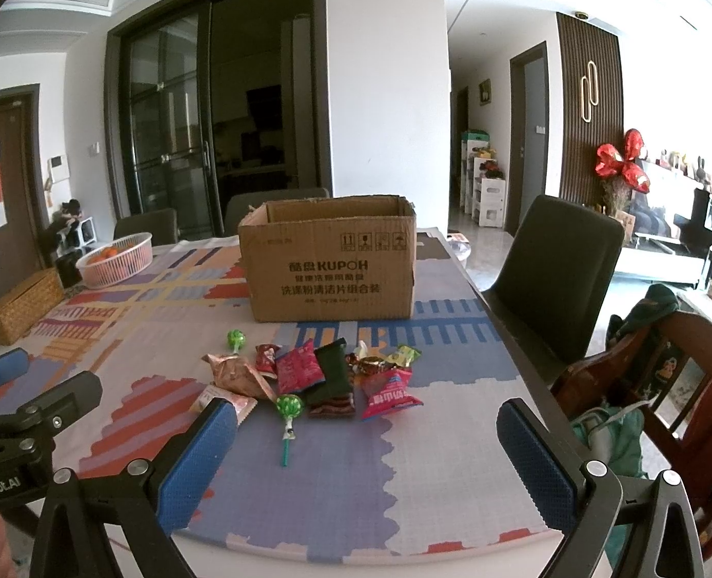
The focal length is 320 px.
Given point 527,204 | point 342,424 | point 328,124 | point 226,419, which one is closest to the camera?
point 226,419

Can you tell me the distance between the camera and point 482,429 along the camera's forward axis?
26.3 cm

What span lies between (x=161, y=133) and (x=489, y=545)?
2305 millimetres

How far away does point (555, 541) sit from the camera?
14.4cm

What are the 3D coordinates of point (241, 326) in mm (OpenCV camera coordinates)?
(-173, 55, 452)

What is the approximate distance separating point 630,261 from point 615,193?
2.024 ft

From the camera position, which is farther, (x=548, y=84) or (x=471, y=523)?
(x=548, y=84)

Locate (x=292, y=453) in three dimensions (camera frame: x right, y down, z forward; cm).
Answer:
(-5.9, 14.7, 25.3)

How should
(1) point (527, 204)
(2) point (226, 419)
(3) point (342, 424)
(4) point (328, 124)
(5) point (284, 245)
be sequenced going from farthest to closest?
(1) point (527, 204) → (4) point (328, 124) → (5) point (284, 245) → (3) point (342, 424) → (2) point (226, 419)

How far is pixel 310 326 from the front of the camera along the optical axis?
1.464ft

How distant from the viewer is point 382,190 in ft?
5.144

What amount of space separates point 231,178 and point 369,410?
3.742 metres

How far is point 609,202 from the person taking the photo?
1.977m

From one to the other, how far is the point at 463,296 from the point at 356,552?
0.415m

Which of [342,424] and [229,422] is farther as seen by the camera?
[342,424]

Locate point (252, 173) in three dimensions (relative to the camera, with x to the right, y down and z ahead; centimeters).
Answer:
(-120.0, -134.7, 336.5)

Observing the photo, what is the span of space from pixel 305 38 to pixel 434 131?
88.8cm

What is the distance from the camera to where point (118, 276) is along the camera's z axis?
2.172 feet

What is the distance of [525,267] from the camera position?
822 mm

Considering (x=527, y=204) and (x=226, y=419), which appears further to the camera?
(x=527, y=204)

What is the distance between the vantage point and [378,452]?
0.828 feet

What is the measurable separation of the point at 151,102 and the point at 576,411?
248.2cm

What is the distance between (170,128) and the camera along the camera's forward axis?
1568 mm
